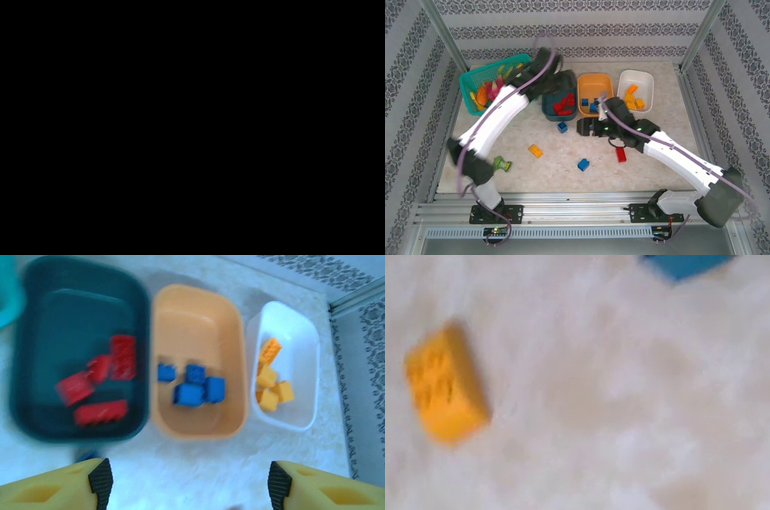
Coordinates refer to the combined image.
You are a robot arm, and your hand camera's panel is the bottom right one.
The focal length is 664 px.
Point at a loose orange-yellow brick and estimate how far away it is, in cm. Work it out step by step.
Position in the image: (444, 385)
Endpoints: (428, 337), (464, 440)
Size in the image = √((464 - 428)² + (440 - 337)²) = 109 px
Real size ≈ 6.0 cm
Depth = focal length · real size / size in the image = 664 · 6.0 / 109 = 36.6 cm
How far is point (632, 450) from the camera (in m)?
0.313
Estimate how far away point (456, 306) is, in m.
0.387
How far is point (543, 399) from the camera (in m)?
0.344
